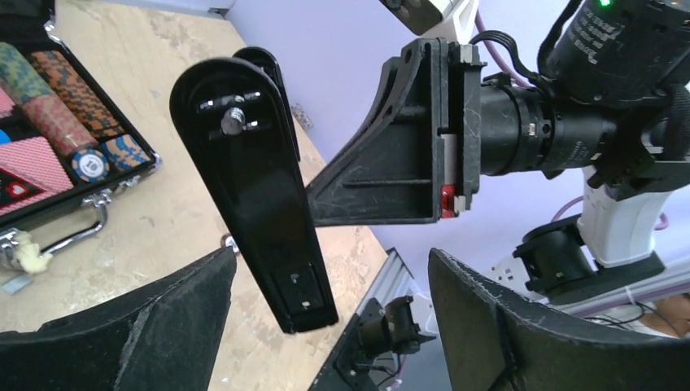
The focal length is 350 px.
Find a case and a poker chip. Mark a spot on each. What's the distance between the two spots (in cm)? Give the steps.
Case: pixel (80, 197), depth ≈ 37.6 cm
Poker chip: pixel (89, 164), depth ≈ 41.0 cm
Offset in the image plane ≈ 4.2 cm
Depth offset = 41.0 − 37.6 = 3.4 cm
Straight-line distance = √(offset in the image plane² + depth offset²) = √(4.2² + 3.4²) = 5.4 cm
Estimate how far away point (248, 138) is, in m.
0.123
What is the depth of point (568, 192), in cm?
72.1
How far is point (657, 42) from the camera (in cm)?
16.9
